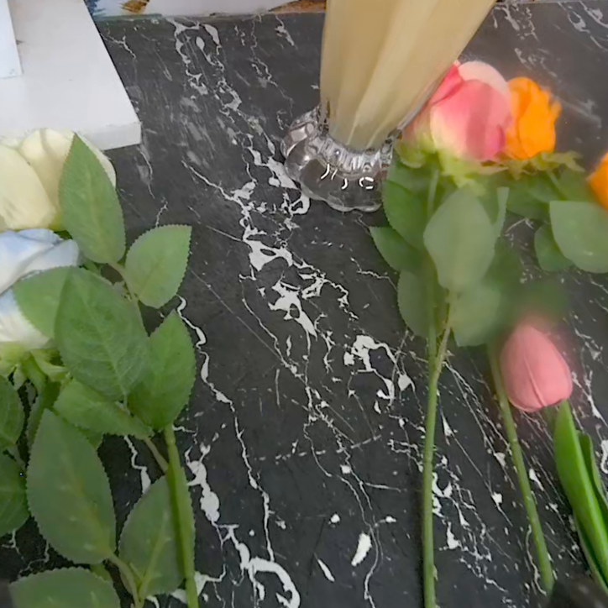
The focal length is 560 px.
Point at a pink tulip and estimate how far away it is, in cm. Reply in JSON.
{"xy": [534, 367], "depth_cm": 30.9}
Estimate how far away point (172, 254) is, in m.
0.314
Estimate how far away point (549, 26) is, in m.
0.597
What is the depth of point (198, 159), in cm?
39.0
